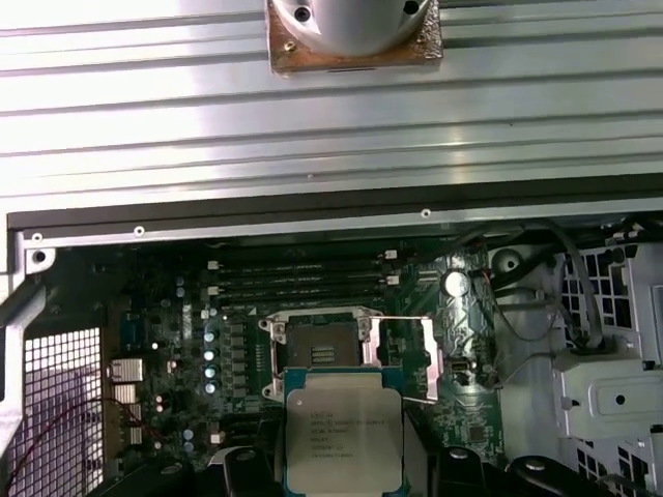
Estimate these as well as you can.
- Which one is closer to the lens, the cpu cover seen at x=430, y=357 or the spot at pixel x=629, y=203, in this image?
- the spot at pixel x=629, y=203
- Estimate the distance between the camera and the spot at pixel x=505, y=83. No need to be exact.
- 38 centimetres
- the depth at the spot at pixel x=492, y=376? No need to be exact.
- 33 centimetres
- distance from camera to the spot at pixel x=467, y=100? No need to be exact.
- 38 centimetres
